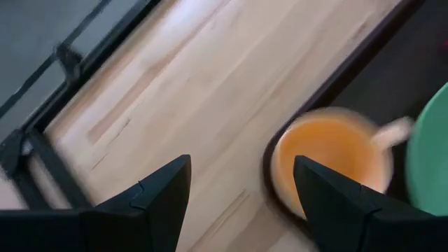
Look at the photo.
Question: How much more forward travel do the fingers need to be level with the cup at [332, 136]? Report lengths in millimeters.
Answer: 87 mm

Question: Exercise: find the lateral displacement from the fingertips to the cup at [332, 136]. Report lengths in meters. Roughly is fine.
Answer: right 0.08 m

